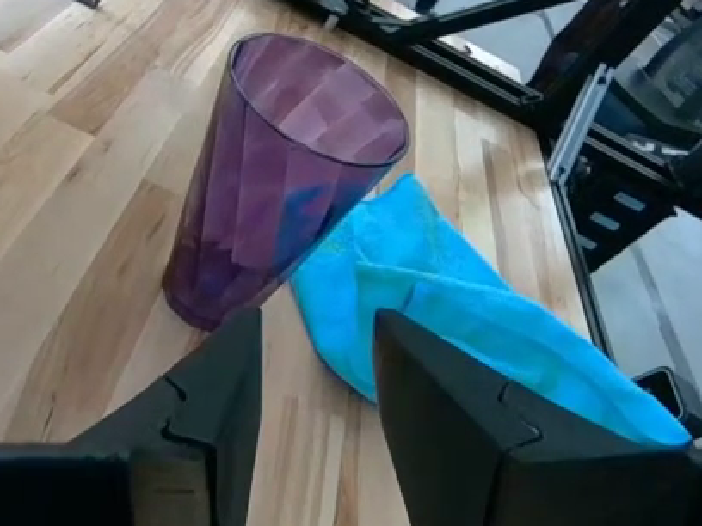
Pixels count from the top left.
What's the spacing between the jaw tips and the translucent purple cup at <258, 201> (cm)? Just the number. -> 14.8
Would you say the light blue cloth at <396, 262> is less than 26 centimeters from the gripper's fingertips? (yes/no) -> No
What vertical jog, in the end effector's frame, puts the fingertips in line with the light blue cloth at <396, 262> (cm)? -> down by 10.8
